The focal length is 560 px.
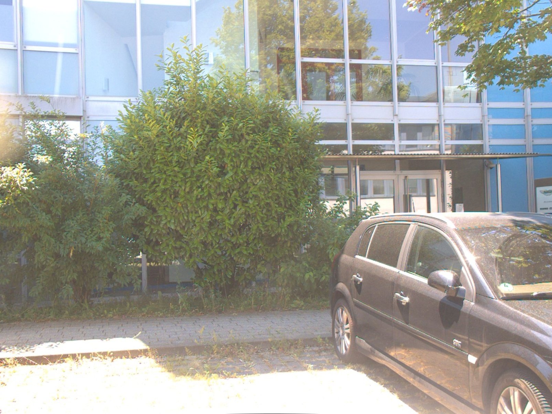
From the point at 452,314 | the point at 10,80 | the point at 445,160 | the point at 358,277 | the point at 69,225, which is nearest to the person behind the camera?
the point at 452,314

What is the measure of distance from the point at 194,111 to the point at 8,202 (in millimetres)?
2800

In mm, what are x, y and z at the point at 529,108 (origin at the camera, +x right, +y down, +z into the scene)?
(6422, -2395, 14206)

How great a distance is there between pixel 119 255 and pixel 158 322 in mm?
1142

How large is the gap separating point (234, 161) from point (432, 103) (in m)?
10.3

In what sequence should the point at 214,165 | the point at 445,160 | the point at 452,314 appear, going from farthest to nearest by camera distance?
the point at 445,160, the point at 214,165, the point at 452,314

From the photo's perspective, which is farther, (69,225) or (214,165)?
(214,165)

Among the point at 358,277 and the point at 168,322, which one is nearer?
the point at 358,277

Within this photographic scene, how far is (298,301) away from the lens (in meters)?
8.65

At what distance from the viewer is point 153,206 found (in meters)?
8.40

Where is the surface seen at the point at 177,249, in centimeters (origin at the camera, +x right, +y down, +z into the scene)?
(-148, 61, 838)

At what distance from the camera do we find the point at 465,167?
590 inches

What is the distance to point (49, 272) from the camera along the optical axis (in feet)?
24.3

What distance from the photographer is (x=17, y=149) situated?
7.70 metres

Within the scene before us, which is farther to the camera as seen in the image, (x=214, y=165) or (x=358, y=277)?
(x=214, y=165)

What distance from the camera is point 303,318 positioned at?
7822 millimetres

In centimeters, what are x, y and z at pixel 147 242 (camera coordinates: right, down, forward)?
(-190, 50, 823)

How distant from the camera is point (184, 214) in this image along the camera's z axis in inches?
320

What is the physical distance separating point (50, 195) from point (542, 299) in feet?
20.4

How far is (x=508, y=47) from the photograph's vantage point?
6132mm

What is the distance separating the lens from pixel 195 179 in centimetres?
801

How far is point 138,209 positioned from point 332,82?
459 inches

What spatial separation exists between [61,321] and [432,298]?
542cm
